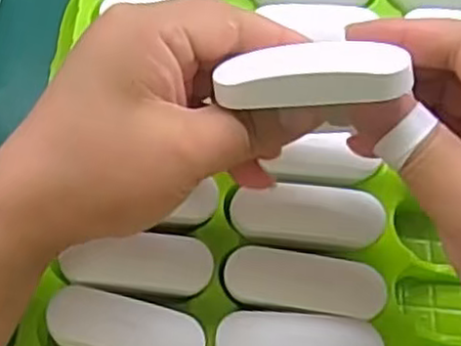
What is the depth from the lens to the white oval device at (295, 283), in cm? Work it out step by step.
Edge pixels: (222, 272), (387, 293)
Actual span parallel to the image plane: about 7.1 cm
Apparent span = sqrt((387 - 222)^2 + (293 - 272)^2) = 166 px
Focal length: about 700 px
Distance = focal length * actual span / apparent span = 700 * 7.1 / 166 = 29.9 cm
